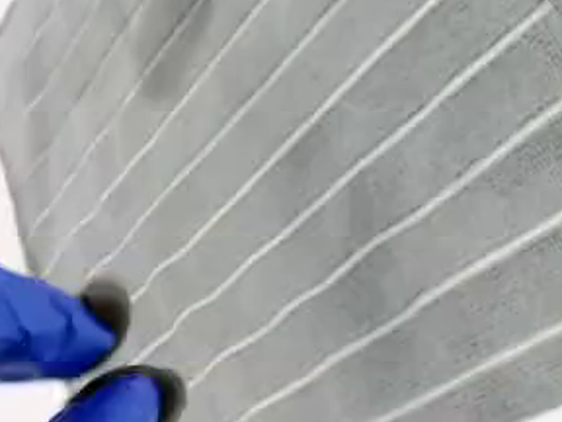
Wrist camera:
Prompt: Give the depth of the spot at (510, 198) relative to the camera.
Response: It's 25.8 cm away.

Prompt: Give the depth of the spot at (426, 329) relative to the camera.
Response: It's 27.0 cm away.

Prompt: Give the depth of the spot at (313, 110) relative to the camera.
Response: It's 32.3 cm away.

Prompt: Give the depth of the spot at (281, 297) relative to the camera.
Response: It's 32.8 cm away.

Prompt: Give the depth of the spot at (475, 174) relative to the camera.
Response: It's 26.8 cm away.

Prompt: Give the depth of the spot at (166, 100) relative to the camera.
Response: It's 39.7 cm away.

